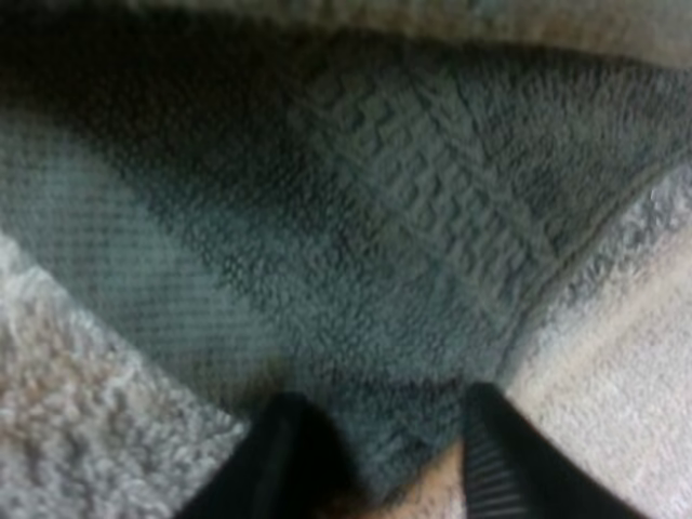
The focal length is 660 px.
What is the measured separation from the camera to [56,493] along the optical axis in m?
0.086

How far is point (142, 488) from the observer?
0.296ft

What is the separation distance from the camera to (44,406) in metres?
0.085

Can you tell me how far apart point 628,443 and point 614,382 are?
1.3 centimetres

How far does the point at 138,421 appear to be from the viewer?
9.1cm

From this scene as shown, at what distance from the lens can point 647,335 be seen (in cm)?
13.7

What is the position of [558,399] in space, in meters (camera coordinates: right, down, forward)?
(0.038, 0.025, 0.126)

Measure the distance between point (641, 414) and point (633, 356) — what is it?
0.012 m

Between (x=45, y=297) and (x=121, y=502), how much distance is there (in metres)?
0.029

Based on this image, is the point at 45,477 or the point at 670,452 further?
the point at 670,452

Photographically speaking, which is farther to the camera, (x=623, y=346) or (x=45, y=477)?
(x=623, y=346)

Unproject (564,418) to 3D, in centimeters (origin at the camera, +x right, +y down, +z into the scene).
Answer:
(3.9, 2.8, 12.6)

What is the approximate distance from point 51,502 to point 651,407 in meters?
0.113

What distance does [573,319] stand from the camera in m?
0.128

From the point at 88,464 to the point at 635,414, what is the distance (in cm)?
10.3

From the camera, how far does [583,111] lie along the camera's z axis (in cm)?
11.6

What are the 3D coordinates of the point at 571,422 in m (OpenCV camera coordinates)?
(0.040, 0.029, 0.127)

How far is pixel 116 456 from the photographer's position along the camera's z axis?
0.089 metres

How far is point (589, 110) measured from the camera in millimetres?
117
